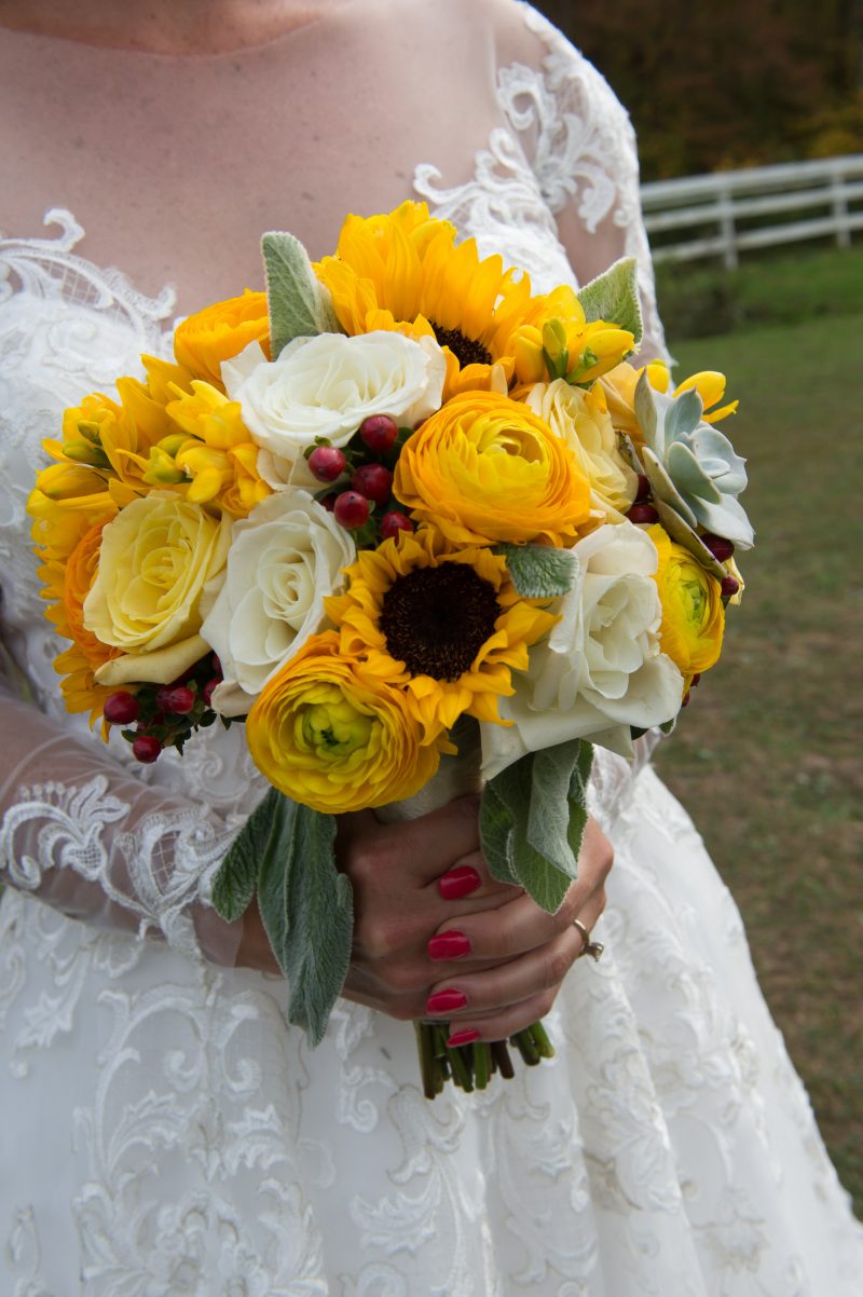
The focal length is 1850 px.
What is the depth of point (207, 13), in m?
0.81
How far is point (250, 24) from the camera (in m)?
0.83
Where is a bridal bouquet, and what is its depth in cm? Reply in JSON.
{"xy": [392, 559], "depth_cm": 58.8}
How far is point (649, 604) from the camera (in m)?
0.59
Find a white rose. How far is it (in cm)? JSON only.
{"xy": [593, 658], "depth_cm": 58.7}
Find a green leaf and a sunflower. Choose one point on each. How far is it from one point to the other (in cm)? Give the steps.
Green leaf: pixel (307, 911), depth: about 67.2 cm
Sunflower: pixel (461, 302), depth: about 63.0 cm
Offset in the image plane: about 22.1 cm
Depth offset = 67.2 - 63.0 = 4.2 cm
Straight-line distance = sqrt(offset in the image plane^2 + depth offset^2) = sqrt(22.1^2 + 4.2^2) = 22.5 cm
